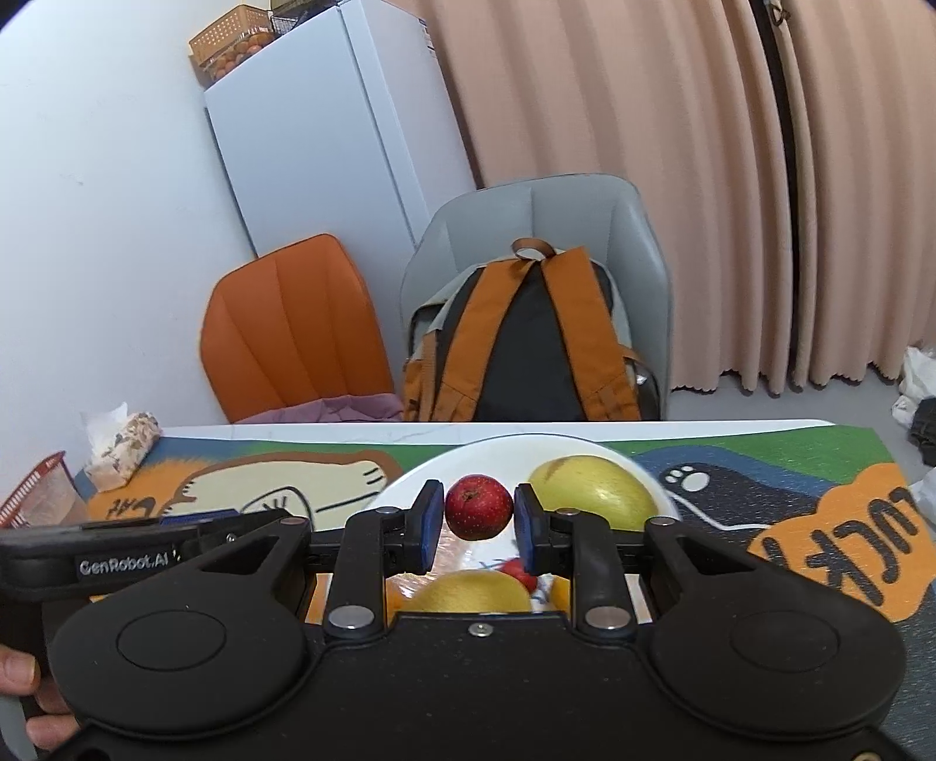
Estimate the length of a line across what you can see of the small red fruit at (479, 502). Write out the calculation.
Actual size ≈ 2.0 cm
Endpoints: (479, 474), (479, 541)
Apparent size = 541 - 474 = 67 px
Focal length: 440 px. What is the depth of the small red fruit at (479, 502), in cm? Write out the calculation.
Depth = focal length × actual size / apparent size = 440 × 2.0 / 67 = 13.1 cm
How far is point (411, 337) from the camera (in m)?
0.731
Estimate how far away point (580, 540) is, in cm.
8.5
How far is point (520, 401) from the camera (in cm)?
56.5
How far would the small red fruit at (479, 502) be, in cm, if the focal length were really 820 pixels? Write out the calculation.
Depth = focal length × actual size / apparent size = 820 × 2.0 / 67 = 24.5 cm
